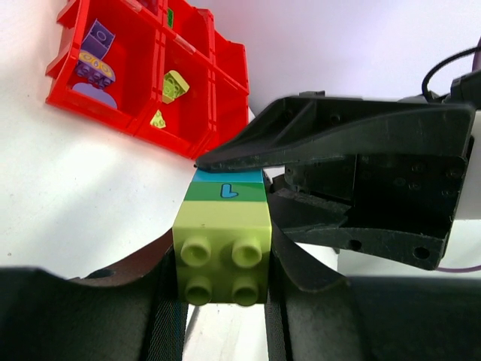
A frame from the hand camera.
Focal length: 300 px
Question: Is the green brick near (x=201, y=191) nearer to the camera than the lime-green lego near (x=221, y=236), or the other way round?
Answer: That would be the lime-green lego.

